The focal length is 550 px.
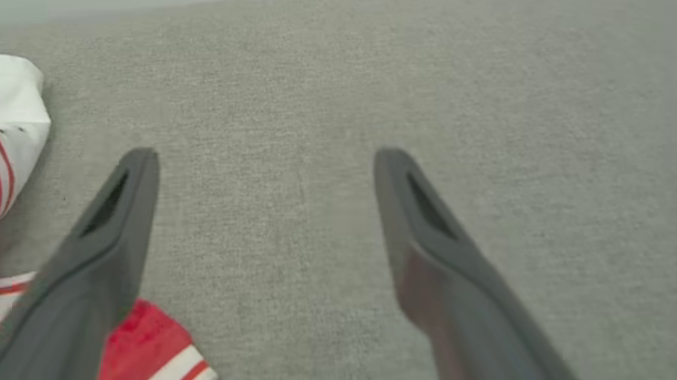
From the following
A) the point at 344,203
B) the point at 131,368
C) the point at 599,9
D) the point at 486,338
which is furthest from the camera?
the point at 599,9

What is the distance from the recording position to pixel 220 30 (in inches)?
15.05

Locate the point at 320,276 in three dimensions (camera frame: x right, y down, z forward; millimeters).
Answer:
(-8, 36, 233)

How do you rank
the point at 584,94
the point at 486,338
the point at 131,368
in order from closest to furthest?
the point at 486,338, the point at 131,368, the point at 584,94

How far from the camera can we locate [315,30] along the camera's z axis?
0.377 m

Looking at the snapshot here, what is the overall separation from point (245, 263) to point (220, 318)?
0.088ft

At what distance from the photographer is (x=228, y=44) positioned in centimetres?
36.4

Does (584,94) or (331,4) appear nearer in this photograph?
(584,94)

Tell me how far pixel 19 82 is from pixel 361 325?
235 mm

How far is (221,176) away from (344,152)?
2.54 inches

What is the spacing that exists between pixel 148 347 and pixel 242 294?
43 mm

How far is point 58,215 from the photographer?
251 mm

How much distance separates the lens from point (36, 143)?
269 mm

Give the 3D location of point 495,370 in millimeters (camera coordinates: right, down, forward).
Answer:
(19, 22, 74)

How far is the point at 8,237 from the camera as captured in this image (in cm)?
24.2

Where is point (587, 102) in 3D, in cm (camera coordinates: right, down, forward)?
(13.7, -5.0, 32.0)

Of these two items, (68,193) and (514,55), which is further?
(514,55)

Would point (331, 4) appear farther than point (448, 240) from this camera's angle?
Yes

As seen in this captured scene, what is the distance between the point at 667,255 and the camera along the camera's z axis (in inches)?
9.86

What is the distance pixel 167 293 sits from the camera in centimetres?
22.5

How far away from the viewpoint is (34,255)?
0.771ft

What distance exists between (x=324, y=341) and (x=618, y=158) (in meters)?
0.177

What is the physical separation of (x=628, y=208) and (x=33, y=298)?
260mm
